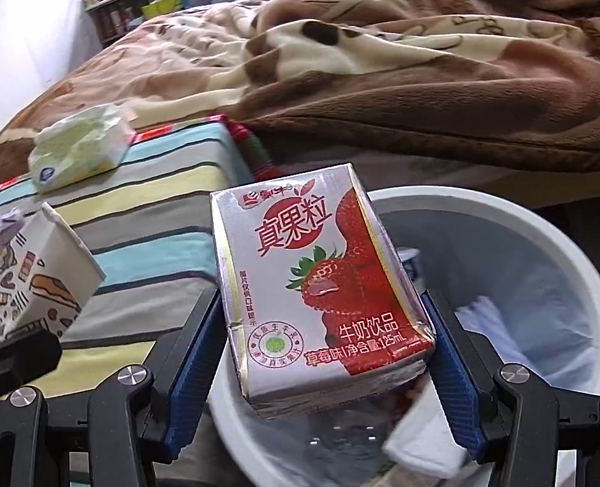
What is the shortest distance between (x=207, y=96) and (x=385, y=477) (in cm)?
61.5

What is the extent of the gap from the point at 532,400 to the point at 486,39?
0.740 meters

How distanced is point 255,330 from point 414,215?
8.48 inches

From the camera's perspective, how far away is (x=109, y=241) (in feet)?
1.084

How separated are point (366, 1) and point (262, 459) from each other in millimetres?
906

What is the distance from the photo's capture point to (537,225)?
0.753 feet

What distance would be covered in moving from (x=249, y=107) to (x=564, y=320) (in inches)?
20.18

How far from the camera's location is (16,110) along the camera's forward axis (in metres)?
1.424

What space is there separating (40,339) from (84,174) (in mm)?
362

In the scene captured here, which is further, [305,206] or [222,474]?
[222,474]

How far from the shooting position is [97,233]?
0.345 metres

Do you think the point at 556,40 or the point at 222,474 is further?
the point at 556,40

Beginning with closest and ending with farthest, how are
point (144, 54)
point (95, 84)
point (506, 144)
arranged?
point (506, 144) < point (95, 84) < point (144, 54)

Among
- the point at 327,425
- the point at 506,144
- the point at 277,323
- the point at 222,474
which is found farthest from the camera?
the point at 506,144

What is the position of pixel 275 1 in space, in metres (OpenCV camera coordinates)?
(-0.066, -0.576, 0.810)

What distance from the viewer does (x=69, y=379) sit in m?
0.229

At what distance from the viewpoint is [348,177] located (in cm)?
12.6

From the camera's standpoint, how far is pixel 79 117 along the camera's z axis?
41.9 centimetres

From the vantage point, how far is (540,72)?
0.510m

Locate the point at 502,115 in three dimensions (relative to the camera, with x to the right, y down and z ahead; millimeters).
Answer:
(277, -170, 462)

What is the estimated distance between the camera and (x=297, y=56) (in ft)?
2.084

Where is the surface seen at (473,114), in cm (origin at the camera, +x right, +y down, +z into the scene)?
(23.1, -16.8, 46.4)

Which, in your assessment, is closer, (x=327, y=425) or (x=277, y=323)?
(x=277, y=323)
